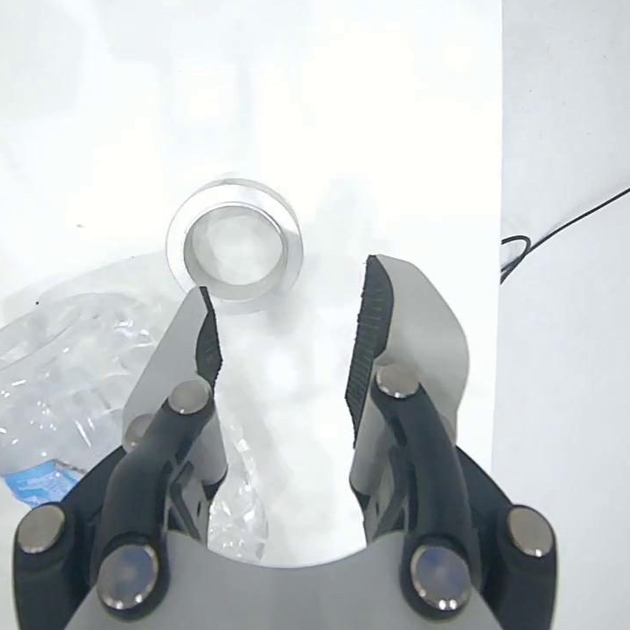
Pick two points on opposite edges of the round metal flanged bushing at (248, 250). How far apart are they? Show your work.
Actual size ≈ 5.1 cm
Opposite edges: (178, 210), (296, 278)
Apparent size = √((296 − 178)² + (278 − 210)²) = 136 px
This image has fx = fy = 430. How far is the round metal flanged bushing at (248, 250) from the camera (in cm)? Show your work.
Distance from the camera = focal length × actual size ÷ apparent size = 430 × 5.1 ÷ 136 = 16.1 cm
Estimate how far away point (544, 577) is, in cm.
6.0
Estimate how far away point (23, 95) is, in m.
0.141
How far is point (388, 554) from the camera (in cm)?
6.1
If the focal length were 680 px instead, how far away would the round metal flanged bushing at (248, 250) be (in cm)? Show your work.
Distance from the camera = focal length × actual size ÷ apparent size = 680 × 5.1 ÷ 136 = 25.5 cm
